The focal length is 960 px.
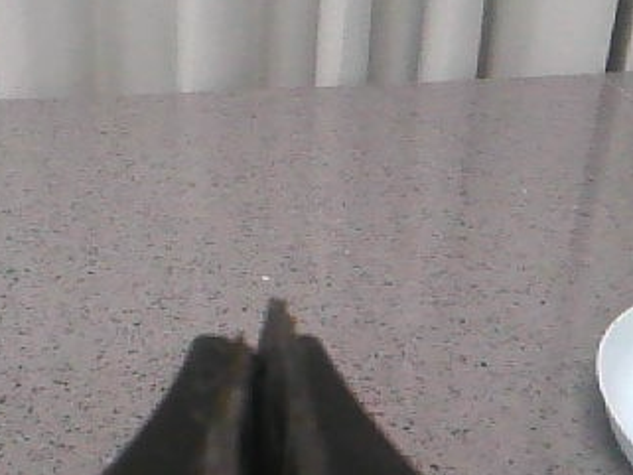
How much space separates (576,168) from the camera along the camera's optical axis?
62.3 cm

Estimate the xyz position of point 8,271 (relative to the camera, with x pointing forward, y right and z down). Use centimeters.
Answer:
(47.3, -15.2, 1.7)

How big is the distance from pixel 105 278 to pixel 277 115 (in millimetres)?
254

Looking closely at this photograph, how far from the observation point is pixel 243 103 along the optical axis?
0.70 metres

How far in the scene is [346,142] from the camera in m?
0.64

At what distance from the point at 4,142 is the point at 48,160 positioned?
0.04 m

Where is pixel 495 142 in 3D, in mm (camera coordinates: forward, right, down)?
(655, 120, -64)

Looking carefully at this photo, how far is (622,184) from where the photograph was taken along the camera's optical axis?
605mm

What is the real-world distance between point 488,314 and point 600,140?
0.25m

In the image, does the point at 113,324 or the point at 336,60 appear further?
the point at 336,60

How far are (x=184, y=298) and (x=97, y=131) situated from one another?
8.94 inches

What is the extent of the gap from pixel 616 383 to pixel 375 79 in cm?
41.6

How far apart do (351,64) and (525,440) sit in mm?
421

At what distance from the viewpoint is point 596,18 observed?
0.78 m

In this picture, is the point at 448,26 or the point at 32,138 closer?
the point at 32,138

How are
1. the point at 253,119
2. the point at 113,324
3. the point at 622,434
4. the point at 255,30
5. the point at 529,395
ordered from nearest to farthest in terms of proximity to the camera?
1. the point at 622,434
2. the point at 529,395
3. the point at 113,324
4. the point at 253,119
5. the point at 255,30

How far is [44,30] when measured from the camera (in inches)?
26.71

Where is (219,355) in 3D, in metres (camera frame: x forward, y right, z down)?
(0.108, -0.011, 0.013)

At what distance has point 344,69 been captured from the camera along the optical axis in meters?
0.74

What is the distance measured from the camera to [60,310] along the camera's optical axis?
44.4 centimetres

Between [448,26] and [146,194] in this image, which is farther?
[448,26]

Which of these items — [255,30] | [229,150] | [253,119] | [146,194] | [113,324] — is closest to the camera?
[113,324]

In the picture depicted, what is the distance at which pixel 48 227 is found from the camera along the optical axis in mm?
515
